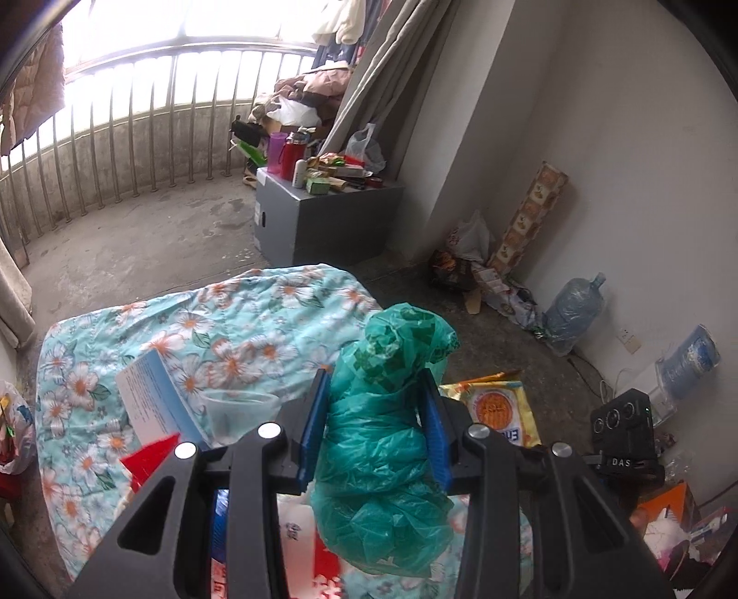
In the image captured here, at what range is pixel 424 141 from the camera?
1.176 meters

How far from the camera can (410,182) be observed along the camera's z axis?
133.0 cm

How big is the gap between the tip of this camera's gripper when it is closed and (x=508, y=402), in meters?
0.165

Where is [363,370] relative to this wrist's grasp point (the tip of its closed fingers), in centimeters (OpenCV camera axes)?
(-0.2, -1.2, -2.7)

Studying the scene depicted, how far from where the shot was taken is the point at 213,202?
1.514 meters

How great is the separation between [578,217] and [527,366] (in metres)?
0.890

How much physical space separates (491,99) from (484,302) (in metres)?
1.041

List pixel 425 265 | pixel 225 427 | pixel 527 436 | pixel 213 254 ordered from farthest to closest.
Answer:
pixel 425 265 > pixel 213 254 > pixel 225 427 > pixel 527 436

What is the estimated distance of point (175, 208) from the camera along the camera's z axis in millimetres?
1383

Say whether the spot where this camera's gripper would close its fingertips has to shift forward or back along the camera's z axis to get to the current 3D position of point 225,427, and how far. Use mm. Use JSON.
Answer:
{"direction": "forward", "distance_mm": 146}

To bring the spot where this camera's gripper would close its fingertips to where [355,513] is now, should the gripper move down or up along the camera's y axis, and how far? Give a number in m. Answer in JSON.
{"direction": "down", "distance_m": 0.042}

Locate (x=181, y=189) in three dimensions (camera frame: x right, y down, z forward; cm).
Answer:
(-133.1, -85.4, 155.2)

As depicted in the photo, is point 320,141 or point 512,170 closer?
point 320,141

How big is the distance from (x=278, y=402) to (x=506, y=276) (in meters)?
1.544

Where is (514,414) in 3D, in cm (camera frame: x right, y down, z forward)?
(13.0, 9.5, 22.0)

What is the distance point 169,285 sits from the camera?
99.3cm

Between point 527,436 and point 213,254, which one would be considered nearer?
point 527,436

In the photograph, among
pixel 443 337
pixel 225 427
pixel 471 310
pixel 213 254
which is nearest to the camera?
pixel 443 337

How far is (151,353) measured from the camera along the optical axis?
0.264 meters

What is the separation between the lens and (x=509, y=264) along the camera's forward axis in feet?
4.801

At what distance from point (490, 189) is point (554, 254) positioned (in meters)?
0.543

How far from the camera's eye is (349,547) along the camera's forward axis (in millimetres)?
80

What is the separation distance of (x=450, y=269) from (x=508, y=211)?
646mm

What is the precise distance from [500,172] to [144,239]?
2.044m

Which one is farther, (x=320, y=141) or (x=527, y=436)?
(x=320, y=141)

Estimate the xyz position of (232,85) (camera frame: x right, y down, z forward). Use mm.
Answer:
(-949, -1559, 1327)

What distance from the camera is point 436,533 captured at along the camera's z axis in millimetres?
76
